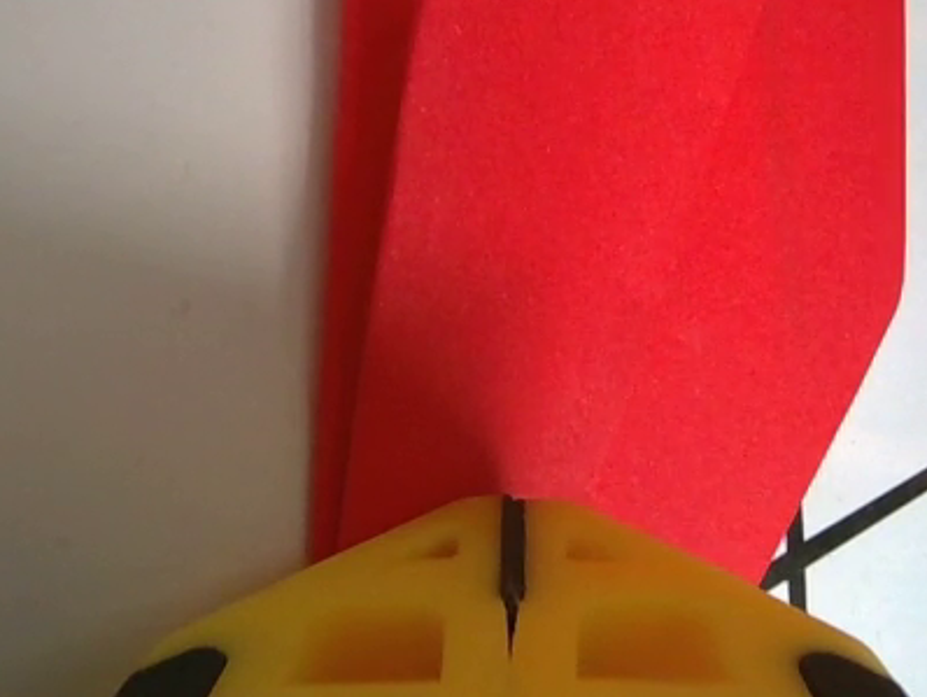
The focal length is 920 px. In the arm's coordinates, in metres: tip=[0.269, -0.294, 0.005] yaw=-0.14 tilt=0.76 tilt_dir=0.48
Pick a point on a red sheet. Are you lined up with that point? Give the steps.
Red sheet: at (627, 311)
Where the gripper would land if lowered straight down: (491, 538)
Offset right in the picture: about 0.013 m
Offset up in the picture: about 0.023 m
Picture right, in the arm's axes = (cos(yaw), sin(yaw)) = (cos(-0.14), sin(-0.14)) = (0.990, -0.140)
Picture up, in the arm's axes = (-sin(yaw), cos(yaw)) = (0.140, 0.990)
Move = offset right * picture right + offset up * picture up = 0.013 * (0.990, -0.140) + 0.023 * (0.140, 0.990) = (0.016, 0.021) m
New position = tip + move = (0.269, -0.294) + (0.016, 0.021) = (0.285, -0.273) m
Length of the move = sqrt(0.016^2 + 0.021^2) = 0.026 m
Lined up (within 0.02 m)? 0.026 >= 0.02, so no
